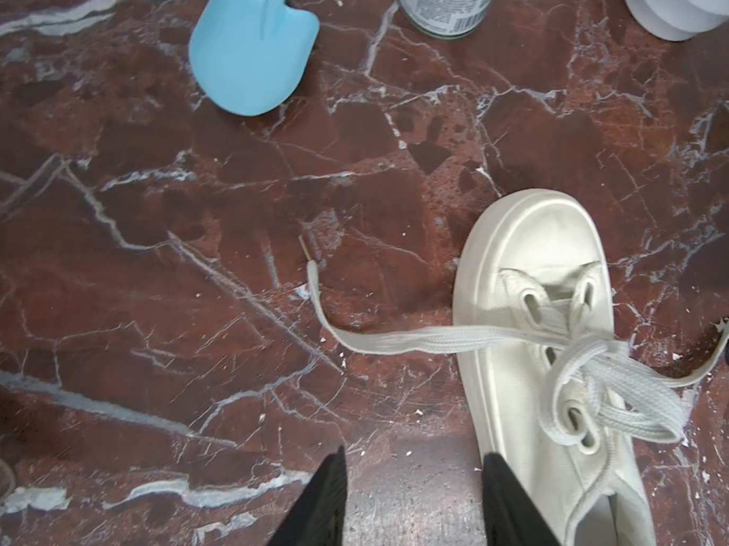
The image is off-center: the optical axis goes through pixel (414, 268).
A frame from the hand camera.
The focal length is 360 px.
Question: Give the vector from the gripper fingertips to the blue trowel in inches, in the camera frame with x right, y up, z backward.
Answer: (-4.2, 7.5, -5.6)

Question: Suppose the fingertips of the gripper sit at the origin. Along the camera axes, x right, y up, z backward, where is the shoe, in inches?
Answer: (2.7, 0.1, -3.1)

